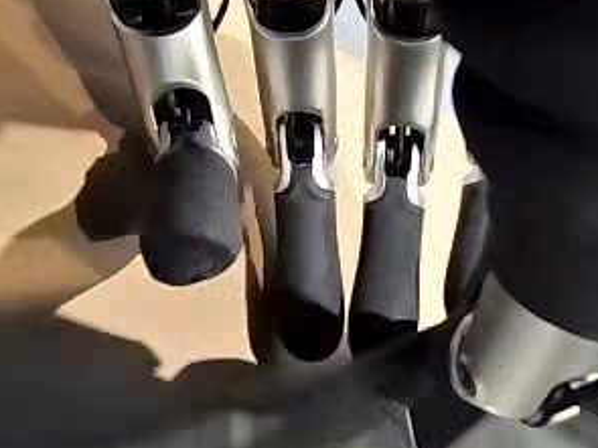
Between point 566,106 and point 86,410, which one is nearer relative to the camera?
point 566,106

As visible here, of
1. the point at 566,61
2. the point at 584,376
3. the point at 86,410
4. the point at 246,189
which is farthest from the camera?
the point at 246,189

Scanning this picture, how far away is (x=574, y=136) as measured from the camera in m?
0.062

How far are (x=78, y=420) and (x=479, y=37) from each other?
0.104m

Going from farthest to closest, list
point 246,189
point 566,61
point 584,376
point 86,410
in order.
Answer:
point 246,189, point 86,410, point 584,376, point 566,61

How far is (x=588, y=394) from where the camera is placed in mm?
92

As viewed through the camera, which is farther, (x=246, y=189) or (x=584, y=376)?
(x=246, y=189)

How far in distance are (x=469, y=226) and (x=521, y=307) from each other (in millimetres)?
44

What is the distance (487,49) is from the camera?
6.4 centimetres

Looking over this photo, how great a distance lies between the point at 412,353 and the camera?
0.148 metres

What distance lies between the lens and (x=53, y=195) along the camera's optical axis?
0.145 meters

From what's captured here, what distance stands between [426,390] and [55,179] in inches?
3.99

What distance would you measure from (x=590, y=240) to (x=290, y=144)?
9.1 centimetres

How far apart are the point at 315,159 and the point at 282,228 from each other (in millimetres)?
18

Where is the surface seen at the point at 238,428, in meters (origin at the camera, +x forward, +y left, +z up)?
(0.143, 0.014, -0.047)

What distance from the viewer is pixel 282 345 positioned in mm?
155

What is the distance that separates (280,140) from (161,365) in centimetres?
5.8

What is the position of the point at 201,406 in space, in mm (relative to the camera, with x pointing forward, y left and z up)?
(141, 22, -41)

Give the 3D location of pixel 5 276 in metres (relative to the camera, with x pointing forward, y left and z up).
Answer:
(0.132, 0.059, -0.011)

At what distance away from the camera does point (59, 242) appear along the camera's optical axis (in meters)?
0.141

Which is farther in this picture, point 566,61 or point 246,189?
point 246,189

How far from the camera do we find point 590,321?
3.02 inches

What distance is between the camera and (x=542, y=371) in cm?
8.8
